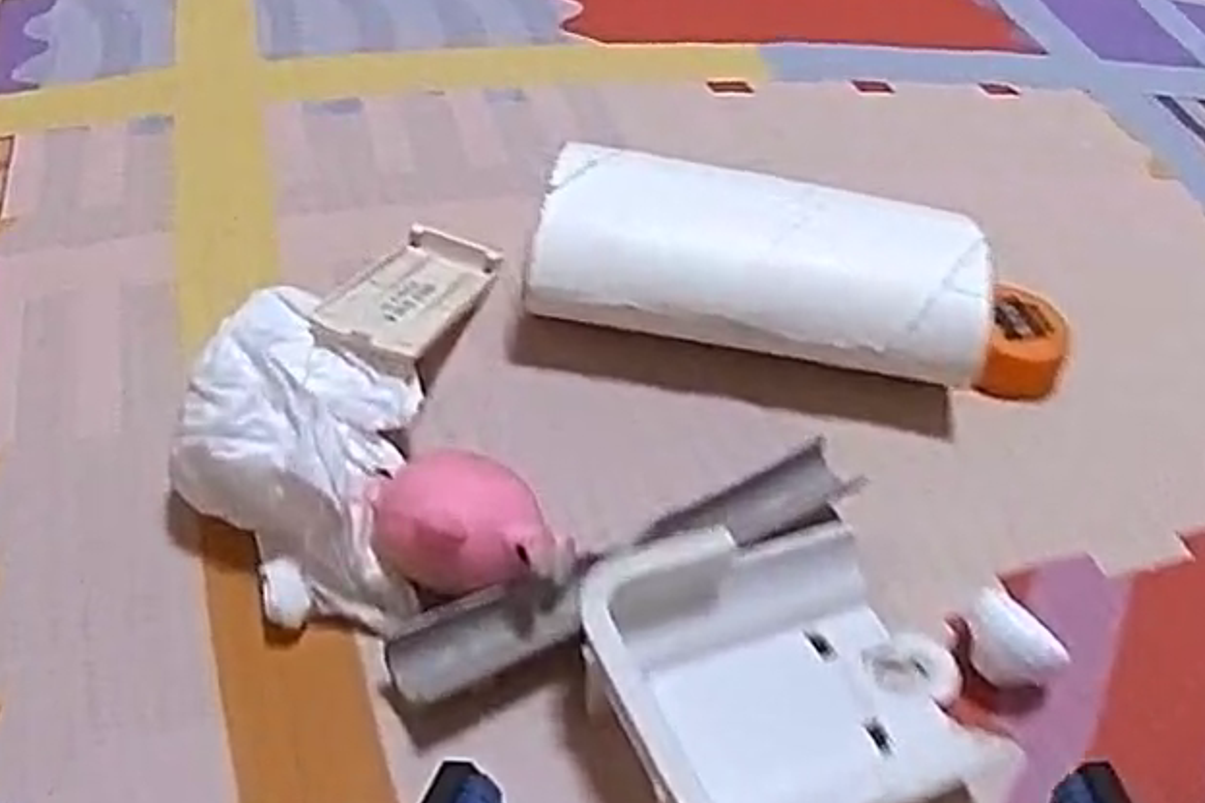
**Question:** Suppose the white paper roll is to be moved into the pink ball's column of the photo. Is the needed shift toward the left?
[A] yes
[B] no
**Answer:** A

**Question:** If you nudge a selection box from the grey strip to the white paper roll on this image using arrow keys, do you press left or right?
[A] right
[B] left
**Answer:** A

